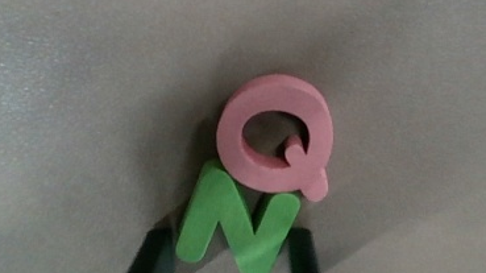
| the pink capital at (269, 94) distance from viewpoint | 5.5 inches |
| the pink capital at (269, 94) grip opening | 1.3 inches |
